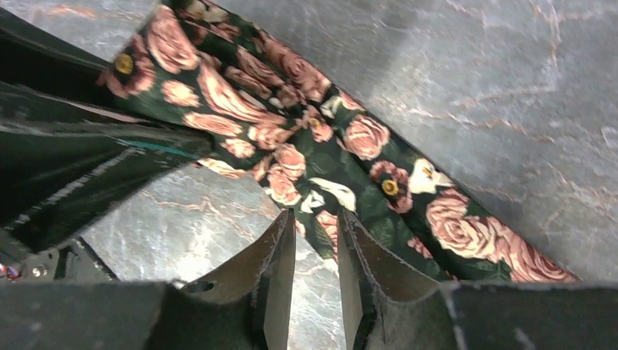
camera range to point (545, 243): 13.6 cm.
point (328, 122) to point (24, 106) dist: 11.0 cm.
lens-to-point (328, 122) distance: 16.8 cm.
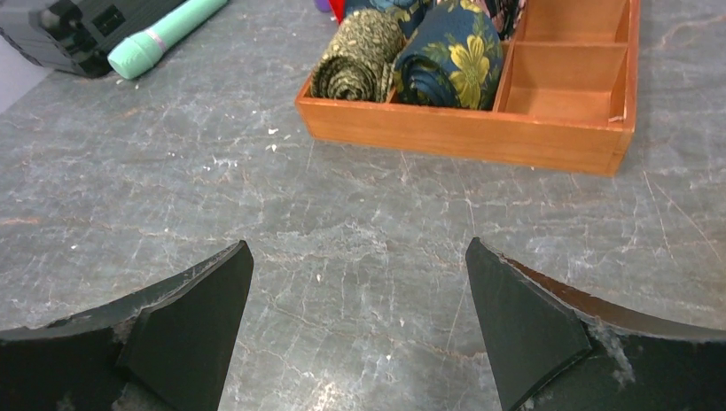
camera range to point (175, 391): 8.9 cm.
point (541, 306) to point (665, 142) dist: 28.0 cm.
lens-to-point (541, 306) distance: 8.9 cm.
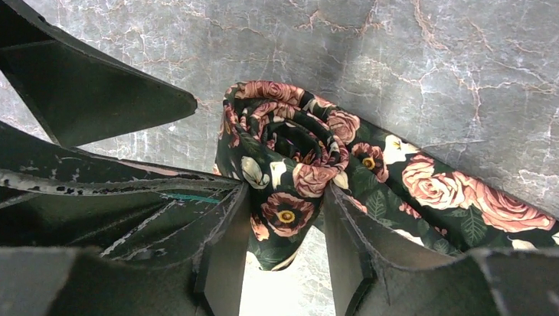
camera range to point (361, 139): 17.5 cm.
point (210, 37) to point (344, 260) dist: 18.2 cm.
lens-to-point (1, 89) distance: 39.4 cm.
